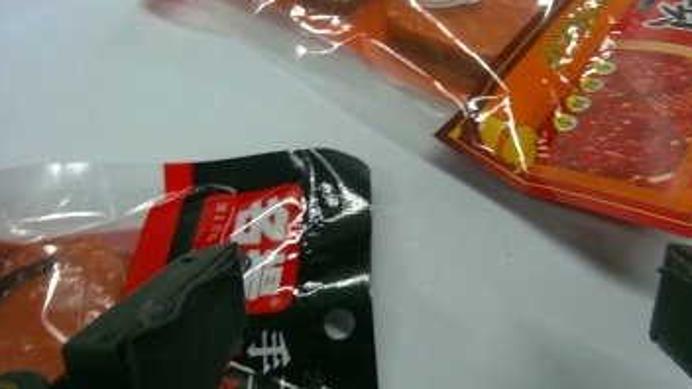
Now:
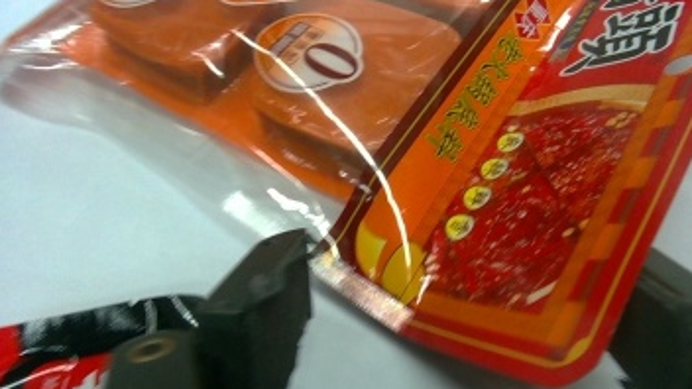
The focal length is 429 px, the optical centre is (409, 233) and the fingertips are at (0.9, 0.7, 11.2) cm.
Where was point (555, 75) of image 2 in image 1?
[639, 24]
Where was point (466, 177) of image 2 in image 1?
[568, 86]
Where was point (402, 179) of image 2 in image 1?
[518, 78]
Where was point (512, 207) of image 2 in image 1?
[614, 115]
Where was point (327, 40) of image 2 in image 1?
out of view
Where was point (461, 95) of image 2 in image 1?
[563, 23]
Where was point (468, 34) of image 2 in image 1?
out of view
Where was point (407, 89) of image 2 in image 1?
[520, 13]
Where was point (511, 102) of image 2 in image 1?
[602, 37]
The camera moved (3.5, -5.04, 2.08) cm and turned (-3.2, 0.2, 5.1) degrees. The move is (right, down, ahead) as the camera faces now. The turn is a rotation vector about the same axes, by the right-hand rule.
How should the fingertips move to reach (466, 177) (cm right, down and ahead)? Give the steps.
In image 1: (568, 86)
Lens distortion: small
Corrected for the turn = (568, 86) rotated by (3.2, -0.2, -5.1) degrees = (555, 45)
Disparity in y = 45 − 177 = -132 px
Pixels from centre = 45 − 233 = -188 px
Depth = (focal length × move down − pixels from centre × move ahead) / disparity = (429 × (-5.04) − (-188) × 2.08) / (-132) = (-2162.16 − (-391.04)) / (-132) = -1771.12 / (-132) = 13.4 cm
Right of the camera = (x − centre x) × depth / focal length = (466 − 409) × 13.4 / 429 = 1.8 cm
Down from the camera = (y − centre y) × depth / focal length = (177 − 233) × 13.4 / 429 = -1.7 cm
From the fingertips = (right, down, depth) − fingertips = (1.8, -1.7, 13.4) − (0.9, 0.7, 11.2) = (0.9, -2.4, 2.2) cm
Between the fingers? no
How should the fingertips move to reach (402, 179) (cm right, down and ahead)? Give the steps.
In image 1: (518, 78)
Lens distortion: small
Corrected for the turn = (518, 78) rotated by (3.2, -0.2, -5.1) degrees = (503, 41)
Disparity in y = 41 − 179 = -138 px
Pixels from centre = 41 − 233 = -192 px
Depth = (focal length × move down − pixels from centre × move ahead) / disparity = (429 × (-5.04) − (-192) × 2.08) / (-138) = (-2162.16 − (-399.36)) / (-138) = -1762.8 / (-138) = 12.8 cm
Right of the camera = (x − centre x) × depth / focal length = (402 − 409) × 12.8 / 429 = -0.2 cm
Down from the camera = (y − centre y) × depth / focal length = (179 − 233) × 12.8 / 429 = -1.6 cm
From the fingertips = (right, down, depth) − fingertips = (-0.2, -1.6, 12.8) − (0.9, 0.7, 11.2) = (-1.1, -2.3, 1.6) cm
Between the fingers? no
